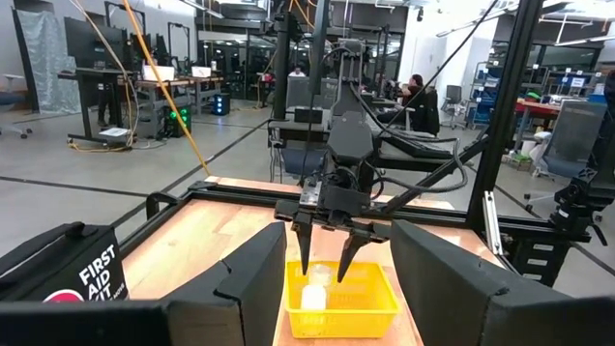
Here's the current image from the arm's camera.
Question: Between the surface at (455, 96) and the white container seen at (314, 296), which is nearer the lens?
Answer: The white container seen at (314, 296) is nearer.

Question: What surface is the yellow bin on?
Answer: It is on a light wooden tabletop.

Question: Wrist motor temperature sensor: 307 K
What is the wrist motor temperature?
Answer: The wrist motor temperature is 307 K.

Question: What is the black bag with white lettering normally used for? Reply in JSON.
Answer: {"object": "first aid kit", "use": "storing supplies for treating minor injuries"}

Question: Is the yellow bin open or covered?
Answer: The yellow bin is open at the top.

